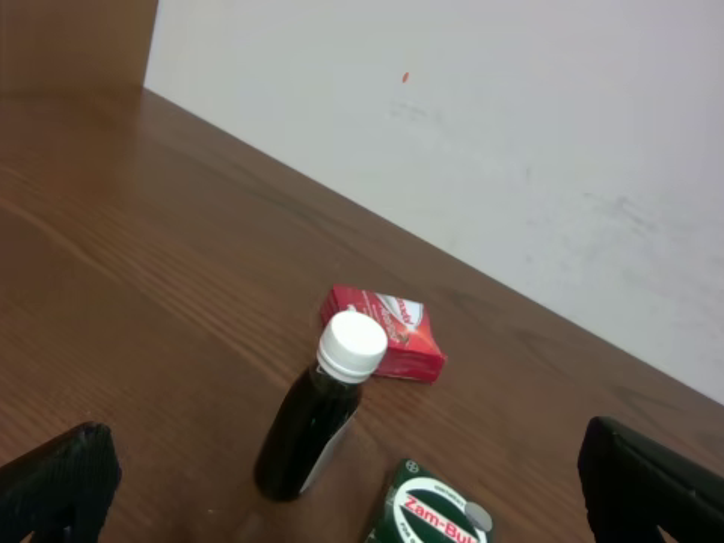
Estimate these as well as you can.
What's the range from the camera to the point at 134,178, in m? 0.483 m
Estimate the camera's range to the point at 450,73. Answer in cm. 56.4 cm
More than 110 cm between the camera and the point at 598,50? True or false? False
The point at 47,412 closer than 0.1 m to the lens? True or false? False
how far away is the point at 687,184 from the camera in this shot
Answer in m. 0.525 m
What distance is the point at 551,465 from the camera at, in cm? 38.3 cm
